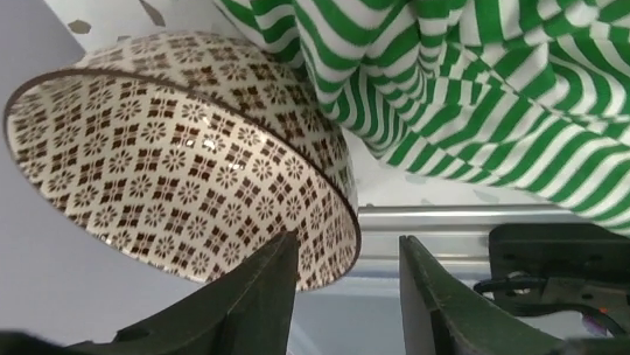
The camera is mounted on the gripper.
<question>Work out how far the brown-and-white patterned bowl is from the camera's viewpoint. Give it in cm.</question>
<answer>19.4 centimeters.</answer>
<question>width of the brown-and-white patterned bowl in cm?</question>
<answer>10.5 centimeters.</answer>
